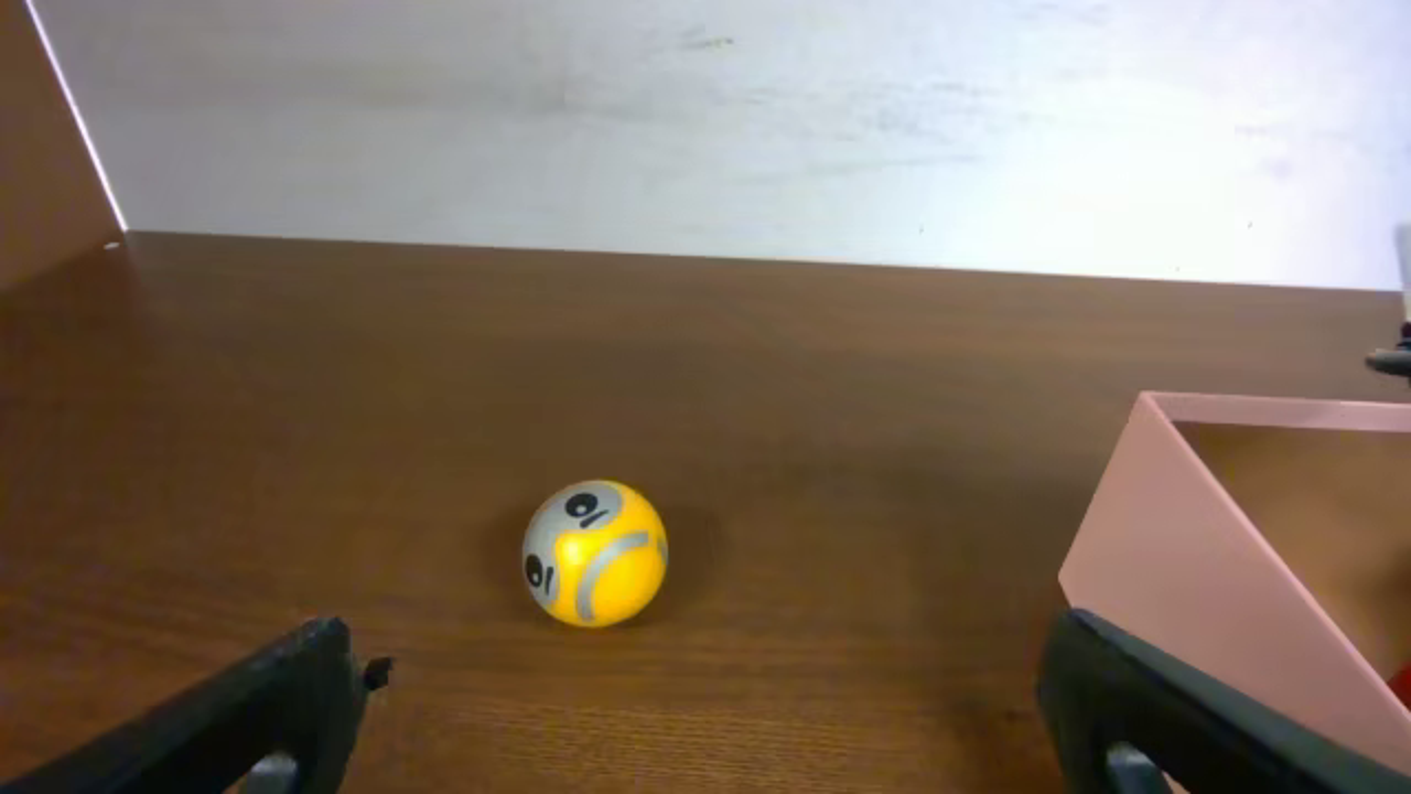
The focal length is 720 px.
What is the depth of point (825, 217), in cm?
59.6
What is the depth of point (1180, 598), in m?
0.239
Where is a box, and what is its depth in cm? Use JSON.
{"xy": [1242, 552], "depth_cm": 21.3}
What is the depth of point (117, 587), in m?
0.308
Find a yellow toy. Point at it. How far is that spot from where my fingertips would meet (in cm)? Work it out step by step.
Where the fingertips would meet: pixel (702, 652), depth: about 9.5 cm
Yellow toy: pixel (596, 539), depth: about 27.4 cm
Forward = object depth - fingertip depth = 27.4 - 9.5 = 17.9 cm
Right of the fingertips: about -4.2 cm
Down from the fingertips: about 2.0 cm
Distance = sqrt(forward^2 + right^2 + down^2) = sqrt(17.9^2 + (-4.2)^2 + 2.0^2) = 18.5 cm
